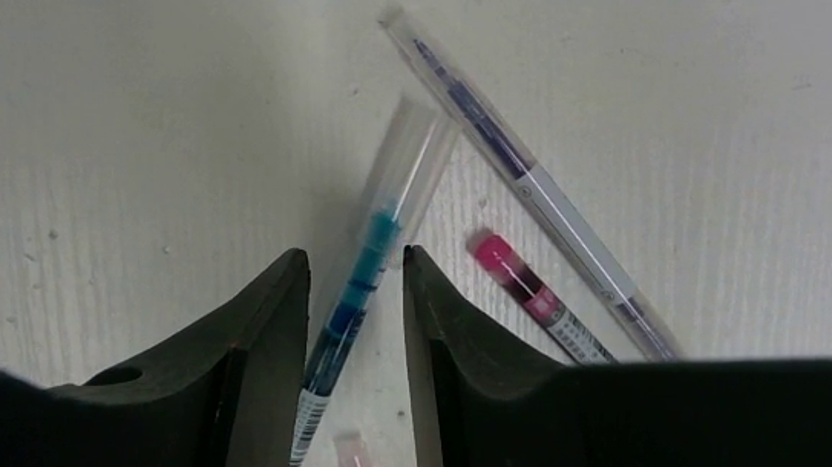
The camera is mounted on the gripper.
The correct sideways move for the gripper to avoid the barcode @ x=310, y=408 is to the right.
Considering only the image's vertical axis, the way the blue pen @ x=416, y=147 lies from the barcode @ x=310, y=408 is up.
Horizontal side of the blue pen @ x=416, y=147 where the fingertips appear: left
